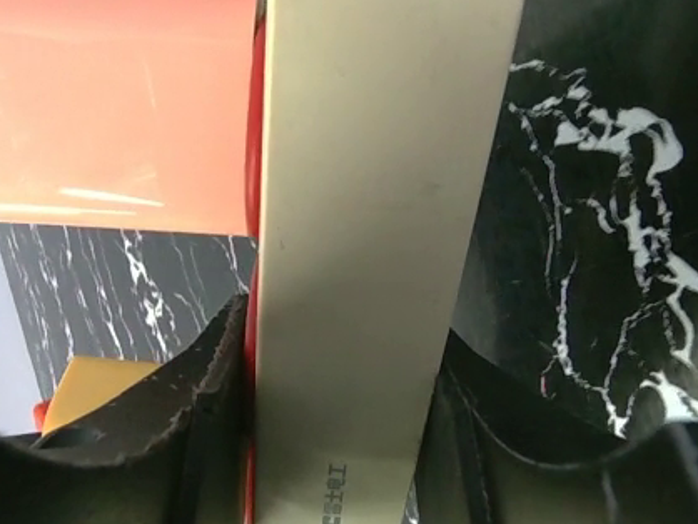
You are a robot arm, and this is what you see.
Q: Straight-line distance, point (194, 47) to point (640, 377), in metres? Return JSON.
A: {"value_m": 0.132}
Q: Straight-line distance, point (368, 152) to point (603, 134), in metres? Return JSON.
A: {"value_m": 0.095}
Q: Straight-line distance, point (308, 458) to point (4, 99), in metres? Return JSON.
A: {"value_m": 0.075}
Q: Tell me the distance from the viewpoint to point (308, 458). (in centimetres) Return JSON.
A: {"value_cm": 11.2}
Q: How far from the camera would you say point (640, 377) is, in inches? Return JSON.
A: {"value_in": 6.4}
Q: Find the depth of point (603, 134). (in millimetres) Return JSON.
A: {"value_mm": 154}
